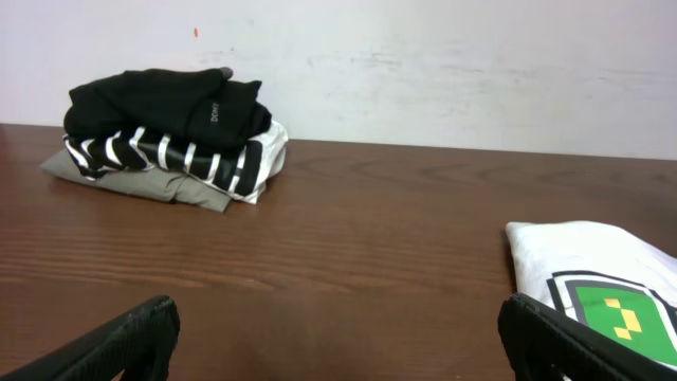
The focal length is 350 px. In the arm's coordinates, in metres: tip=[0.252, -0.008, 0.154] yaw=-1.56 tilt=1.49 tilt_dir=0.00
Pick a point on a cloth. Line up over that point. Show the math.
Cloth: pixel (156, 184)
Spot straight below the gripper: below the picture
Error right in the picture ~ -0.202 m
Error up in the picture ~ 0.281 m
Picture right, in the arm's axes = (cos(yaw), sin(yaw)) = (cos(-1.56), sin(-1.56)) = (0.011, -1.000)
Picture up, in the arm's axes = (-sin(yaw), cos(yaw)) = (1.000, 0.011)
Move = error right * picture right + error up * picture up = -0.202 * (0.011, -1.000) + 0.281 * (1.000, 0.011) = (0.279, 0.205) m
Goal = tip + move = (0.252, -0.008) + (0.279, 0.205) = (0.531, 0.197) m
Distance to move = sqrt(0.279**2 + 0.205**2) = 0.346 m
Lined up already (within 0.02 m)? 0.346 >= 0.02, so no
